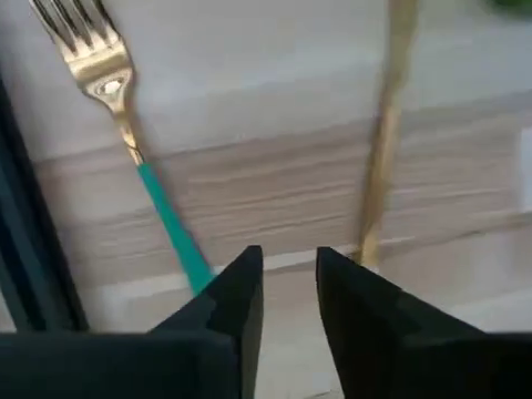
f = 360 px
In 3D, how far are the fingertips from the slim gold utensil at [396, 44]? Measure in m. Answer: 0.115
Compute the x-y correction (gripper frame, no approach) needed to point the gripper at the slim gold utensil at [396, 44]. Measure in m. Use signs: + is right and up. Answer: 0.050, 0.068
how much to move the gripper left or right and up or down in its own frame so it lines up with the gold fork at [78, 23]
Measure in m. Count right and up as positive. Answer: -0.086, 0.075
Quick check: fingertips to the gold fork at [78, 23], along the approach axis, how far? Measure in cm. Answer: 6.6
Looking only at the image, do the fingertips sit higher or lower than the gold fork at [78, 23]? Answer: lower
